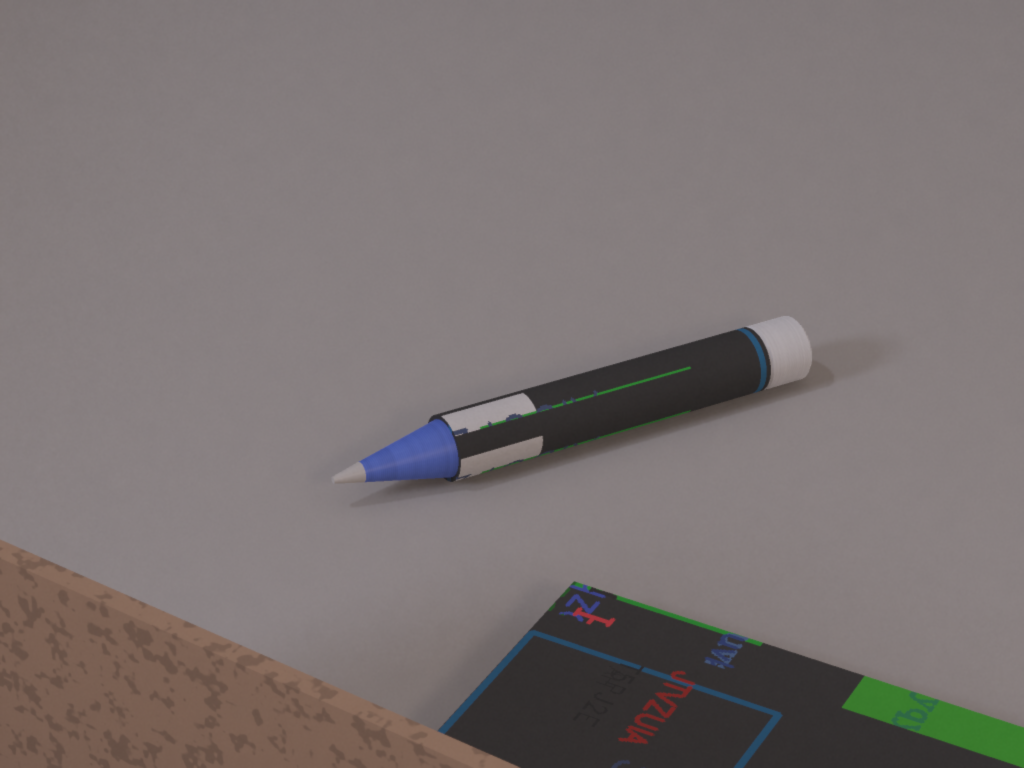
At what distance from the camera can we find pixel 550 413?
782 millimetres

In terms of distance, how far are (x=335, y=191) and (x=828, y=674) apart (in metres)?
0.289

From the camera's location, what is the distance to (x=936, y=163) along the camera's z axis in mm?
945

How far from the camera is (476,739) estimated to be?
26.27 inches

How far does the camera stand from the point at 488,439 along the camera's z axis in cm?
77.3

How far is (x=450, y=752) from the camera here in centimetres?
48.8

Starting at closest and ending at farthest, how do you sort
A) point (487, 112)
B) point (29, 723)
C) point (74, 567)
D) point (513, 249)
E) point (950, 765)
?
1. point (29, 723)
2. point (950, 765)
3. point (74, 567)
4. point (513, 249)
5. point (487, 112)

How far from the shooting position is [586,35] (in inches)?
40.19

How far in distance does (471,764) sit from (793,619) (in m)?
0.257

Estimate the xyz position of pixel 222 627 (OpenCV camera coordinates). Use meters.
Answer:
(-0.070, 0.059, 0.722)

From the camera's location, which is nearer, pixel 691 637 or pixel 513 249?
pixel 691 637

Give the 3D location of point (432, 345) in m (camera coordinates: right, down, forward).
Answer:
(-0.022, -0.011, 0.840)

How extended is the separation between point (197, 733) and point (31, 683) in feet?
0.128

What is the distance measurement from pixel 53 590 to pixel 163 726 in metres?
0.031

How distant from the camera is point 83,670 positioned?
53.3 centimetres

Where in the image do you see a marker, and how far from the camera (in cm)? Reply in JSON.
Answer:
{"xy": [593, 405], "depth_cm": 78.7}

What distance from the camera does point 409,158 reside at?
3.078ft

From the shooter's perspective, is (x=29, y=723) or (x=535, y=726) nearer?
(x=29, y=723)
